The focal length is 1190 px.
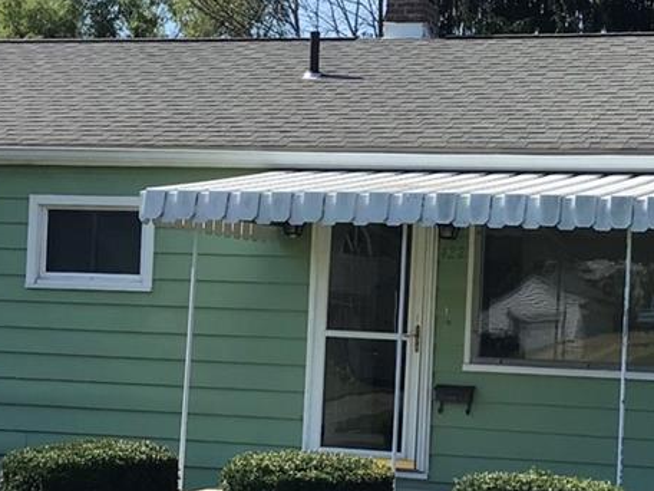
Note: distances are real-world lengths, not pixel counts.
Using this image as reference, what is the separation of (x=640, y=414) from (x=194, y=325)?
3503 millimetres

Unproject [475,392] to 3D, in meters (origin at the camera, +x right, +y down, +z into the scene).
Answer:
(1.11, 1.10, 8.83)

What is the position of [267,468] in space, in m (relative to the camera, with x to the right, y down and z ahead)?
(-0.34, 1.26, 6.71)

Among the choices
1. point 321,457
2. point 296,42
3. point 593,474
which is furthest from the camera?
point 296,42

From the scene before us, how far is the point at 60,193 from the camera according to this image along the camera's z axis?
981 centimetres

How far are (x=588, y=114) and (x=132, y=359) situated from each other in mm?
4112

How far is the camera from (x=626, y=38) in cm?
1157

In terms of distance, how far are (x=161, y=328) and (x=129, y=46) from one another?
4.31 m

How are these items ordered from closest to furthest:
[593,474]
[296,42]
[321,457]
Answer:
[321,457] < [593,474] < [296,42]

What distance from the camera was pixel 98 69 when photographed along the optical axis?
11.9 m

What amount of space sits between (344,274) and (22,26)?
27.7 metres

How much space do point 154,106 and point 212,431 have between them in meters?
3.00

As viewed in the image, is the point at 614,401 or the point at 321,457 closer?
the point at 321,457

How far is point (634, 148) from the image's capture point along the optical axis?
8524 mm

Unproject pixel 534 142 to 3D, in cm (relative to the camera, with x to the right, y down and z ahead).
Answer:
(155, -76, 886)

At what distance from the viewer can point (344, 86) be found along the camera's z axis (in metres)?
10.8

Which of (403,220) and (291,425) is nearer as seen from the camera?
(403,220)

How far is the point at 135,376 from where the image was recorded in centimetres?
956

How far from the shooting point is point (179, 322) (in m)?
9.52

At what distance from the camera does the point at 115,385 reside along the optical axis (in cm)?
960

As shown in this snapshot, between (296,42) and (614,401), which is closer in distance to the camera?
(614,401)

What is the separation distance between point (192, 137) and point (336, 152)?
124 centimetres

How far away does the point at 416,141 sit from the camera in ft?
30.1
